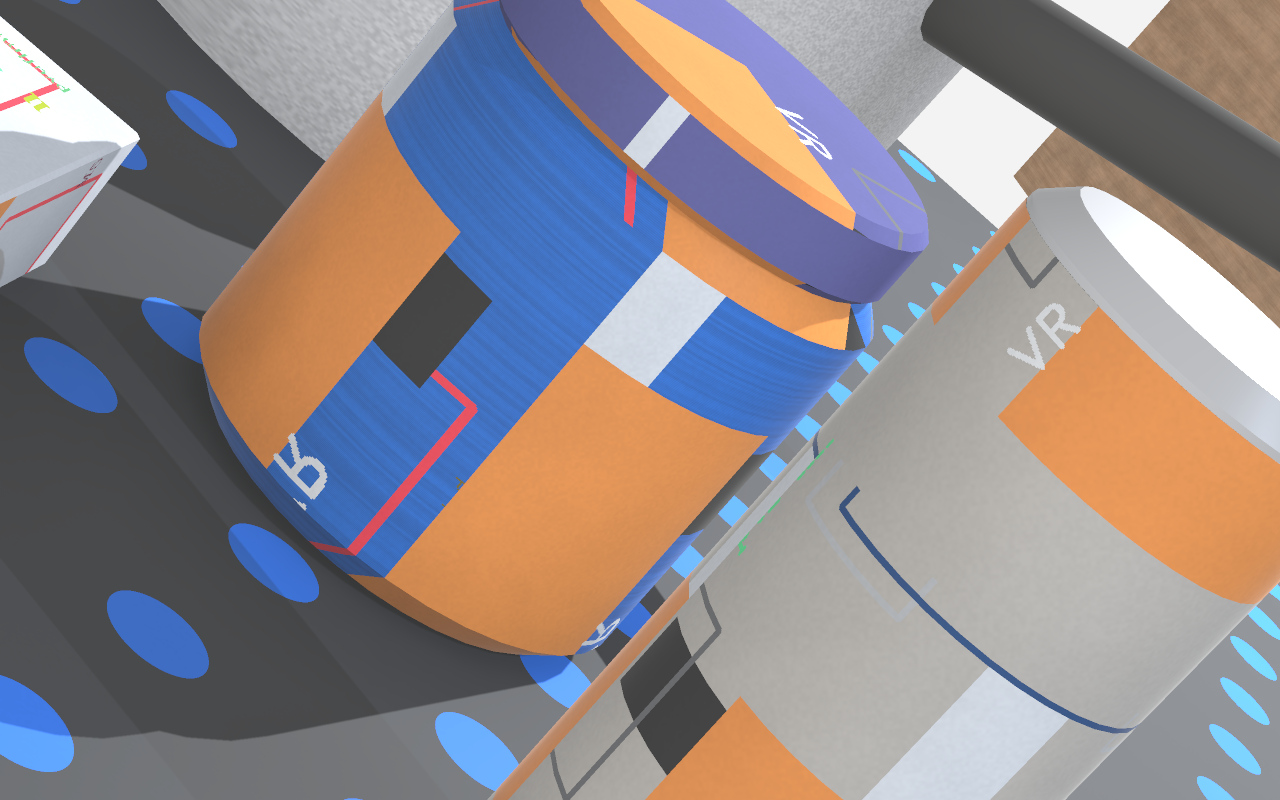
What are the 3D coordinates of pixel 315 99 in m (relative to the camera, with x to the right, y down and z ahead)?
(-0.067, -0.062, 0.599)

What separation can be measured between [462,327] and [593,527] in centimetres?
3.9

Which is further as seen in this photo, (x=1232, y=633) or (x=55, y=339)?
(x=1232, y=633)

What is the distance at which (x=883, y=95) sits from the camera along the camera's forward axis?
631 mm

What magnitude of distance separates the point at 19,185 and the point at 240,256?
118 millimetres

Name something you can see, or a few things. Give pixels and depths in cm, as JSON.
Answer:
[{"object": "jar", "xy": [555, 308], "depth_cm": 43.5}]

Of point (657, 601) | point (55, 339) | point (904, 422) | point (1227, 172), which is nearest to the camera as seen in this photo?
point (904, 422)

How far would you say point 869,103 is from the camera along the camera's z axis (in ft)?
2.066

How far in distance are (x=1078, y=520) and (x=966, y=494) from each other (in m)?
0.013

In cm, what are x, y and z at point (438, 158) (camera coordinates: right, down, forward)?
(-3.1, -3.7, 44.1)

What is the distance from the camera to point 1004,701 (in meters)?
0.334

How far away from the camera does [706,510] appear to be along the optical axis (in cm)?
46.8

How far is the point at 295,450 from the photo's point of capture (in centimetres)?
45.1

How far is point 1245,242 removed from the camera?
58.0cm

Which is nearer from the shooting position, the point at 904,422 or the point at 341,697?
the point at 904,422

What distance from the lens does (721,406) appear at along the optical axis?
44.7cm

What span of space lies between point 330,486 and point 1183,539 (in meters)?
0.164

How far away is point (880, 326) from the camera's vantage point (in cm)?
80.7
